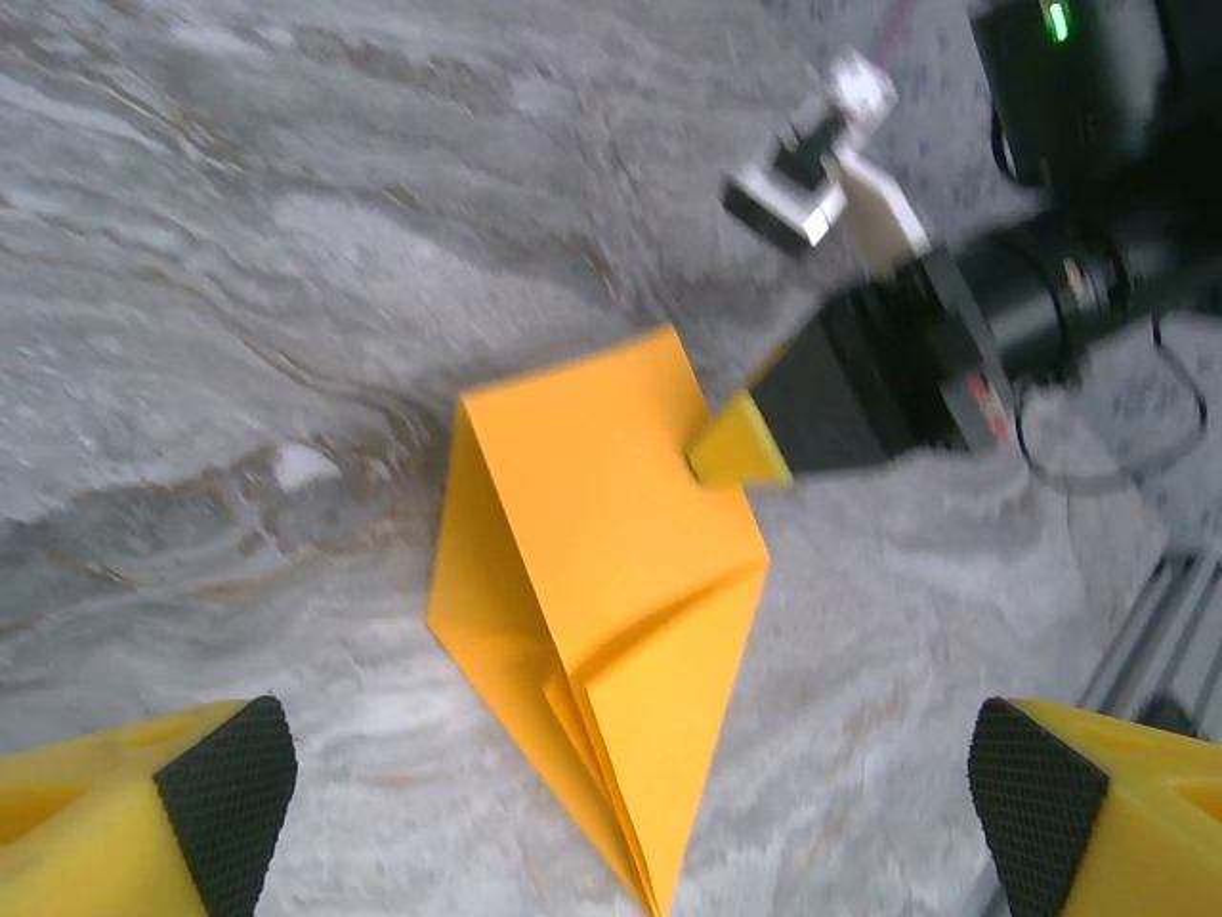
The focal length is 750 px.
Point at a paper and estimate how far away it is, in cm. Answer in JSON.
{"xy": [600, 577], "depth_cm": 25.3}
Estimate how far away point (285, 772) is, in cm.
9.2
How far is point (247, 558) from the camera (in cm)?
24.5
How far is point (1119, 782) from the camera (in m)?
0.067
